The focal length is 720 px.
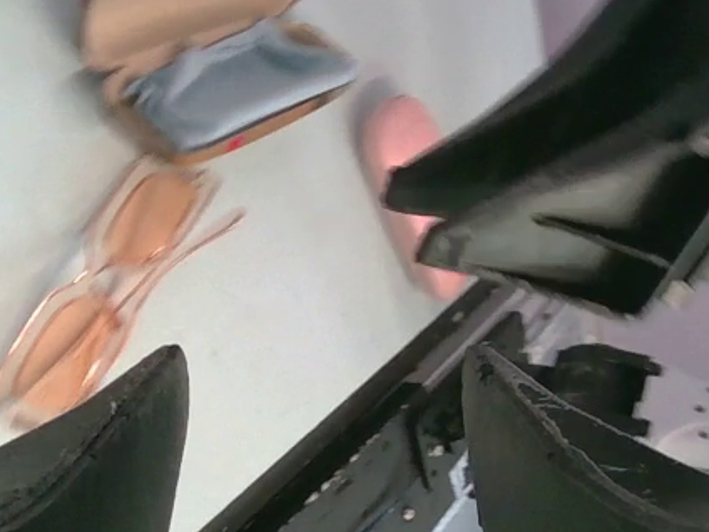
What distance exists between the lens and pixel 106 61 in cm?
32.5

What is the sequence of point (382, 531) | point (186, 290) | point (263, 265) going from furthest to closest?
point (382, 531)
point (263, 265)
point (186, 290)

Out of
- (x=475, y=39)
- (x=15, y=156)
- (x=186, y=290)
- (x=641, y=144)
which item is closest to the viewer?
(x=641, y=144)

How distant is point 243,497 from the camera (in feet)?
1.389

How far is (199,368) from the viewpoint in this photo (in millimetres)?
392

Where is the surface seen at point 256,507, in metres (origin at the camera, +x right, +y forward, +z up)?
(-0.060, 0.433, -0.147)

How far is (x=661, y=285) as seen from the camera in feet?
0.777

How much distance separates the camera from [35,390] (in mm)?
316

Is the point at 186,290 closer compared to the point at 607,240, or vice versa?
the point at 607,240

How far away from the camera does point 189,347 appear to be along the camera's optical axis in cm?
38.6

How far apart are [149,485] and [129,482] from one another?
0.012 meters

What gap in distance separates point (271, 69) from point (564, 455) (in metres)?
0.346

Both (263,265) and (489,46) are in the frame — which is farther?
(489,46)

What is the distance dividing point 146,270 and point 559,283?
213 millimetres

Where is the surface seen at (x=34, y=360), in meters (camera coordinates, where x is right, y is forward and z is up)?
(-0.143, 0.315, -0.042)

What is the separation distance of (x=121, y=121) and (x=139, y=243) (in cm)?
6.6

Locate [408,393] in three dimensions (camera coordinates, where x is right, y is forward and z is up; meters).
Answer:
(0.042, 0.560, -0.100)

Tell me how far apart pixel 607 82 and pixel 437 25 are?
0.354m

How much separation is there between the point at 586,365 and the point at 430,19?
29.5 centimetres

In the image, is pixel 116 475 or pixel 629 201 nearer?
pixel 116 475

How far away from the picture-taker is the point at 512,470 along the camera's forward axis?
0.106 metres

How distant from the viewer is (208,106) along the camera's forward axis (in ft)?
1.148

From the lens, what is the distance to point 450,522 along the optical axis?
61.3 cm
